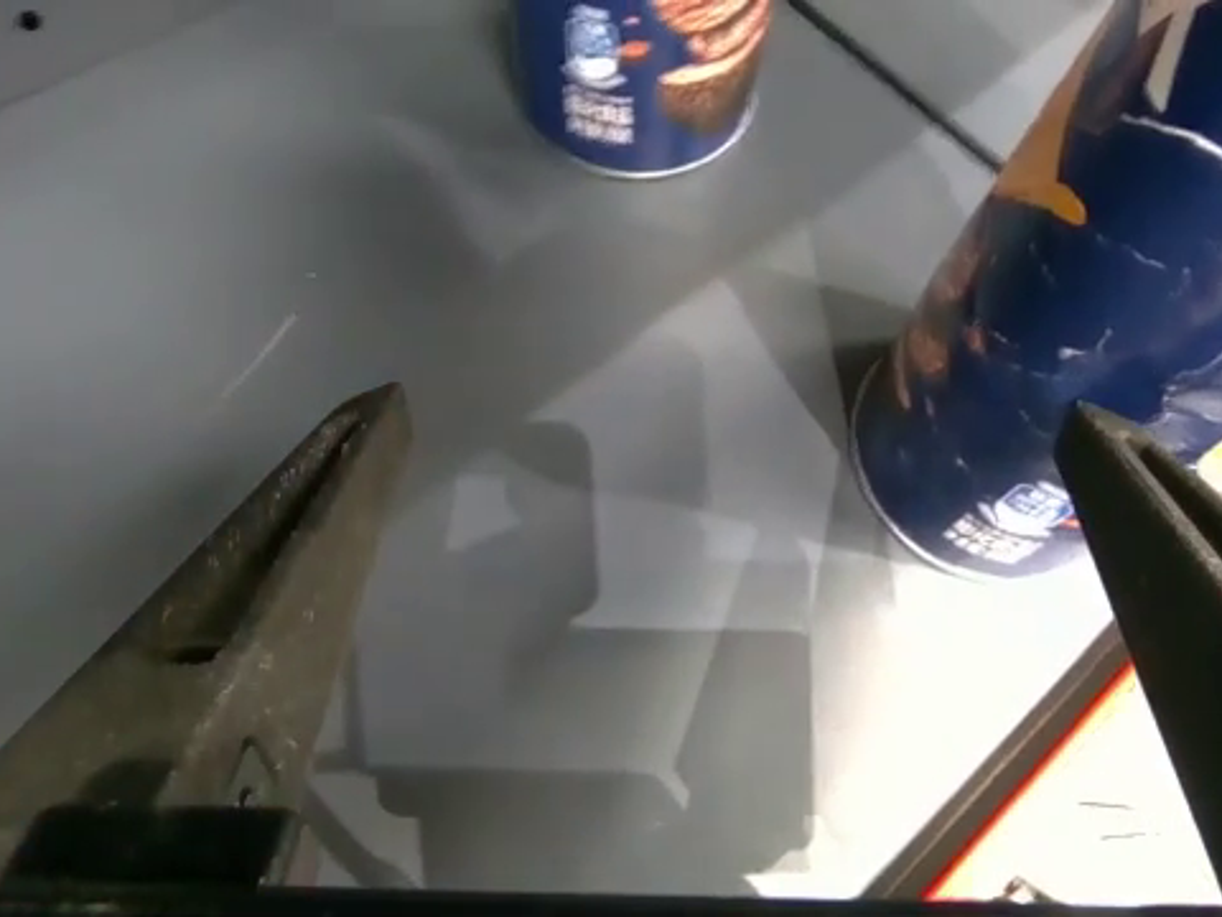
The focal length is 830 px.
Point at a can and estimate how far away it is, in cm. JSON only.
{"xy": [635, 64], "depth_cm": 19.5}
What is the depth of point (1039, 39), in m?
0.266
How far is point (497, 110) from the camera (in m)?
0.236
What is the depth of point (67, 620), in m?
0.176
